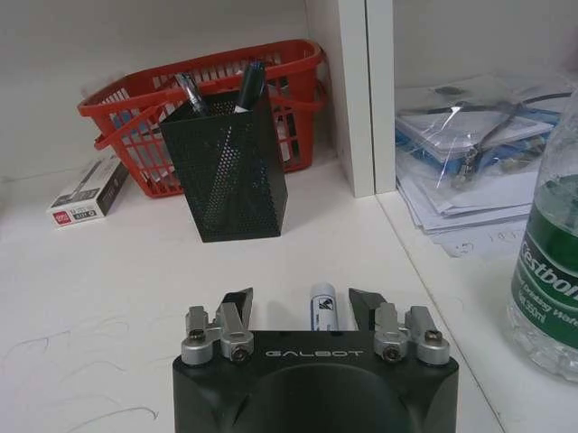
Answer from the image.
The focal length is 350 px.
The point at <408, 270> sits 10 inches from the camera.
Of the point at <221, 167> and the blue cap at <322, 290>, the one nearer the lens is the blue cap at <322, 290>.
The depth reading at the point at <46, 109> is 20 inches.
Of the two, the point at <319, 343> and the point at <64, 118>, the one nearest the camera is the point at <319, 343>.
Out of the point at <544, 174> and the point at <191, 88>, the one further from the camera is the point at <191, 88>.
